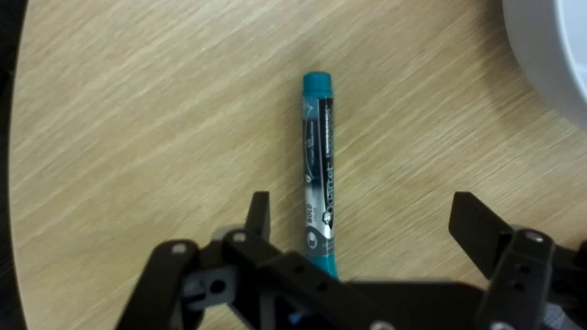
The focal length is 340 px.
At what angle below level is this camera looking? 73 degrees.
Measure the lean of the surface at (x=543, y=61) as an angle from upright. 5 degrees.
